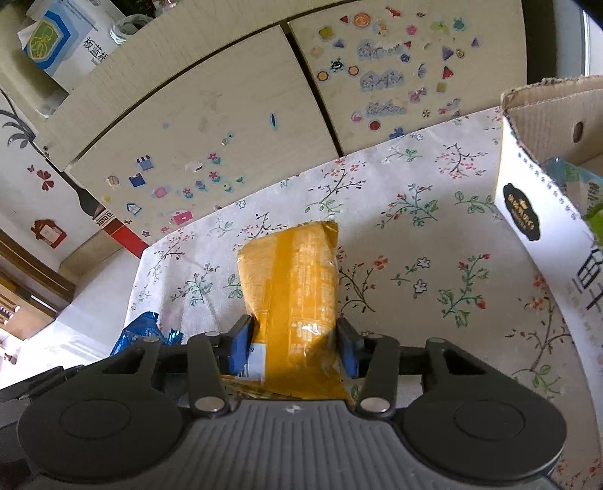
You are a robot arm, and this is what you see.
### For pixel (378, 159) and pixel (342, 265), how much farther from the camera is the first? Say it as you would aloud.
five centimetres

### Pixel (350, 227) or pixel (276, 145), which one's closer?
pixel (350, 227)

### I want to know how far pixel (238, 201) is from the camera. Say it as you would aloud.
thirty centimetres

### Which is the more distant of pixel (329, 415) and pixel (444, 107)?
pixel (444, 107)

